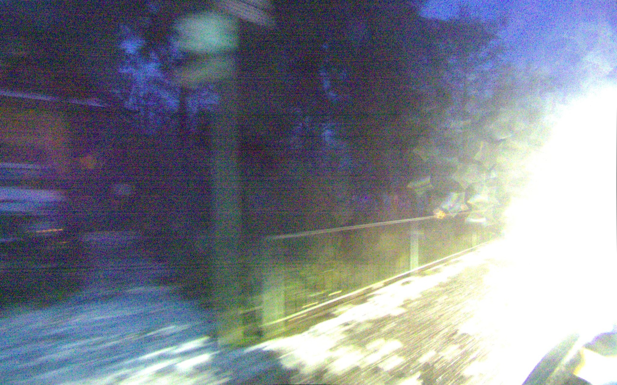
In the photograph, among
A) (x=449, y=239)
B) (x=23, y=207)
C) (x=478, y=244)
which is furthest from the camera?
(x=478, y=244)

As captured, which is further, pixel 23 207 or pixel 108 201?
pixel 108 201

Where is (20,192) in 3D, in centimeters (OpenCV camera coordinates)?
(-376, 5, 422)

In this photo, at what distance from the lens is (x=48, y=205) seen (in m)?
4.07

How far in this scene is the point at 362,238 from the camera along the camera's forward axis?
916 cm

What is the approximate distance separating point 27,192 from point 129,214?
449 centimetres

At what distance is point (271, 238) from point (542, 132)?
2062 inches

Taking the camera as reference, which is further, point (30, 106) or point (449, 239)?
point (30, 106)

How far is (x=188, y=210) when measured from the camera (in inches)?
186

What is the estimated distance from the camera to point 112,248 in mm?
6331

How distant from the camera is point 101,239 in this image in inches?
284

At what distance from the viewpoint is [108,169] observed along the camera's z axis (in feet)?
34.1

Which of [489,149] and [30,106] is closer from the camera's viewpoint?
[30,106]

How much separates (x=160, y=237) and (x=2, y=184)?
82.4 inches

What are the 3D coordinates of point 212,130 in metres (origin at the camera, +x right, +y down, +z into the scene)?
(-2.27, -1.40, 7.91)

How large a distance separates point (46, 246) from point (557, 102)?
198ft

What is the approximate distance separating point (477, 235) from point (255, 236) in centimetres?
526

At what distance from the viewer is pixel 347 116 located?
16.4ft

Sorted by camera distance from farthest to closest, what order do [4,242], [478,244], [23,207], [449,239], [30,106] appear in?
[30,106]
[478,244]
[449,239]
[23,207]
[4,242]

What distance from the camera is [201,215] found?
4590 millimetres

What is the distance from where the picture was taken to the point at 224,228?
380 cm

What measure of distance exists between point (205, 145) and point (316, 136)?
4.12 metres

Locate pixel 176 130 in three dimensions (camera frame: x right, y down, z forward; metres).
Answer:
(-5.52, -2.46, 13.83)
